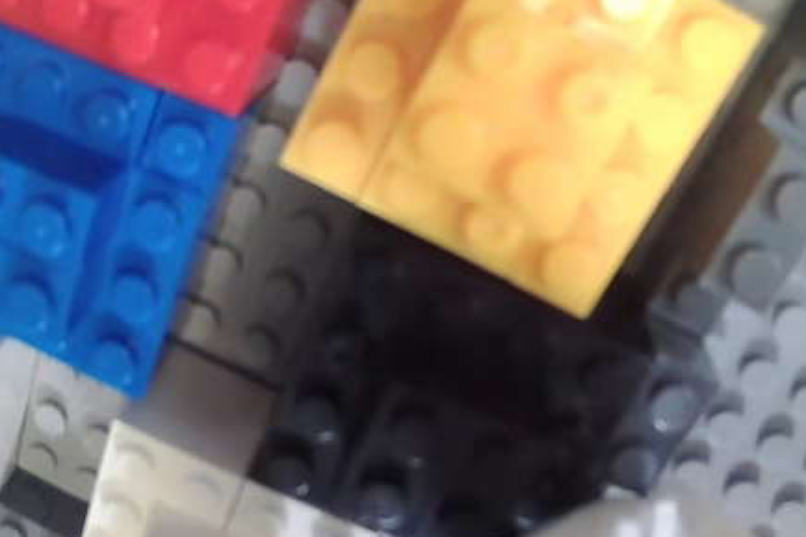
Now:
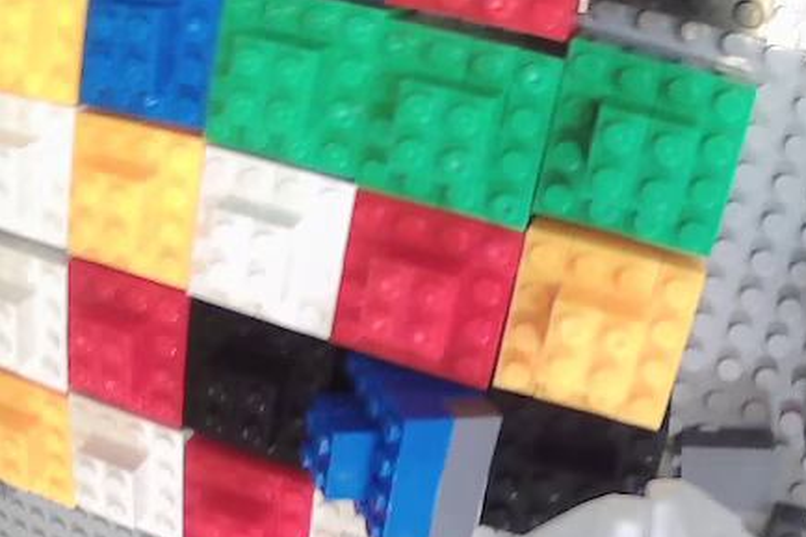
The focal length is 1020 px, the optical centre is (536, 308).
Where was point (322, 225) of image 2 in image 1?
out of view
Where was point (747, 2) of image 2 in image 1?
out of view
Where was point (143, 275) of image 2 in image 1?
out of view
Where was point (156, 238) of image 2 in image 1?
out of view
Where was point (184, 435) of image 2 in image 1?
out of view
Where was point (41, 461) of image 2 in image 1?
out of view
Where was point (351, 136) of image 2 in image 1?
out of view
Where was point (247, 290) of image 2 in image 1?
out of view
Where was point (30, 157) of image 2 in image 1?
out of view
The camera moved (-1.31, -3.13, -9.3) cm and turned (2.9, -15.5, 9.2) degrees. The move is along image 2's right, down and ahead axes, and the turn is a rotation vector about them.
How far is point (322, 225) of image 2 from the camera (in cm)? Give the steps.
Same point in image 1: out of view, so can't triangulate
Depth by eye ≈ 17.5 cm
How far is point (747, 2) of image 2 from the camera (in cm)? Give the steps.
Same point in image 1: out of view, so can't triangulate
Depth by eye ≈ 15.6 cm
